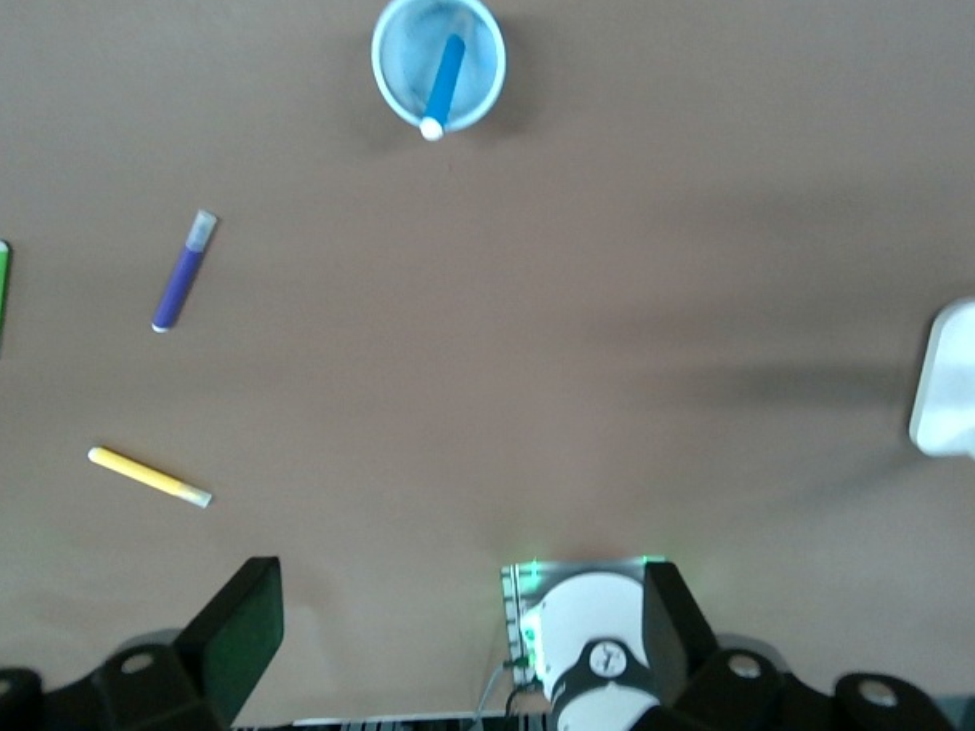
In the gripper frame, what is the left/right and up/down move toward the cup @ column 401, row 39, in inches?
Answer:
Go 2.7 in left and 10.2 in up.
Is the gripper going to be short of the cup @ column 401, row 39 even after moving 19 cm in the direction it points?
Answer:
yes
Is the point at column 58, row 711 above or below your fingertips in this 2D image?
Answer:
The point at column 58, row 711 appears below the fingertips in the 2D image.
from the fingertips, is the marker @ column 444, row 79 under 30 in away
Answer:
yes
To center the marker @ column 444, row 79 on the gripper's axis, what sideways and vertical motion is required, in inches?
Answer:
It's 1.3 in left and 8.6 in up.
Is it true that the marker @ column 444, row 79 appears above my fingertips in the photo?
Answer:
Yes.
